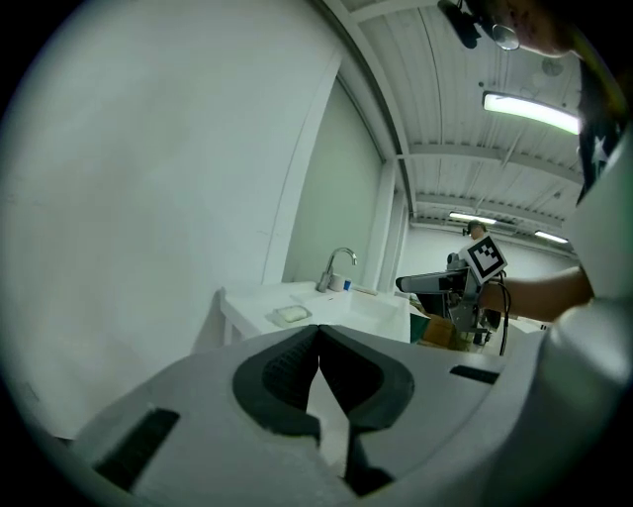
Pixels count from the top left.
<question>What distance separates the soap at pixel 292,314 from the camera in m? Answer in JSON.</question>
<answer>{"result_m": 0.411}</answer>
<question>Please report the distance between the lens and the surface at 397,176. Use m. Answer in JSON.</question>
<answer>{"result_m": 2.247}</answer>
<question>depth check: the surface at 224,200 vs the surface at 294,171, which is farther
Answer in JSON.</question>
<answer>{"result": "surface at 294,171"}</answer>
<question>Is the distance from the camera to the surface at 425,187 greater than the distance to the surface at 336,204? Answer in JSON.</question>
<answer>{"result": true}</answer>
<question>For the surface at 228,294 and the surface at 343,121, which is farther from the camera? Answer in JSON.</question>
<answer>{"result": "surface at 343,121"}</answer>
